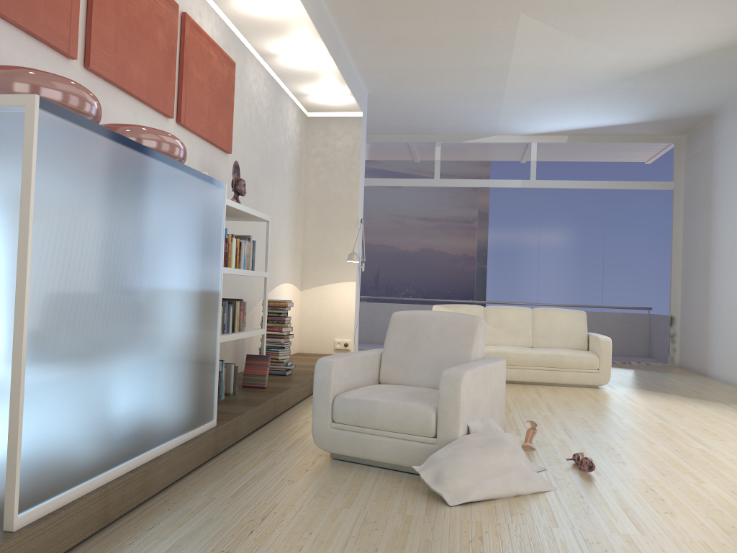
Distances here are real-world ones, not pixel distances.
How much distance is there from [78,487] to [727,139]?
8.62 m

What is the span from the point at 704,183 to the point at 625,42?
3.53 m

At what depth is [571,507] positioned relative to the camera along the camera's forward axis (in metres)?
2.96

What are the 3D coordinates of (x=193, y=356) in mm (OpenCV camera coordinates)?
(-911, 414, 3319)

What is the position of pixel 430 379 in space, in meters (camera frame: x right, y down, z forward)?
(0.38, 0.63, 3.95)

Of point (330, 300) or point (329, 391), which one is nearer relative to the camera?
point (329, 391)

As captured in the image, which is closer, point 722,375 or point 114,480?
point 114,480

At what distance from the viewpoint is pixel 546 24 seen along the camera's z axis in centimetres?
609

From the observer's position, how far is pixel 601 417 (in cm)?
531

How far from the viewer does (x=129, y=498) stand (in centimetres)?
267

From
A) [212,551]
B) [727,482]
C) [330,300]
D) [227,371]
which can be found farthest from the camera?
[330,300]

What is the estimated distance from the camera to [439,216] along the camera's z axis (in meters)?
16.7

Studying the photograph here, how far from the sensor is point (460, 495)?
2975 mm

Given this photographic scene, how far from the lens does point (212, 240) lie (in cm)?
352

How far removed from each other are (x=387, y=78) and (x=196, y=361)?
17.8 feet

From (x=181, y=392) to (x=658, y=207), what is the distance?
29.2ft

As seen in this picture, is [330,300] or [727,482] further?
[330,300]

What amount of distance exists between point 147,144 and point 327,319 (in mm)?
5134

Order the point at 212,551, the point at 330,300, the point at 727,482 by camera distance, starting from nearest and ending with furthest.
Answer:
the point at 212,551
the point at 727,482
the point at 330,300

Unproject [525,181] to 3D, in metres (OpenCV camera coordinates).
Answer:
(2.53, -1.52, 10.27)

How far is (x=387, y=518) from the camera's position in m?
2.74

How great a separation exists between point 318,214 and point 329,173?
0.54m

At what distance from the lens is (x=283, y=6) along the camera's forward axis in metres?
5.13
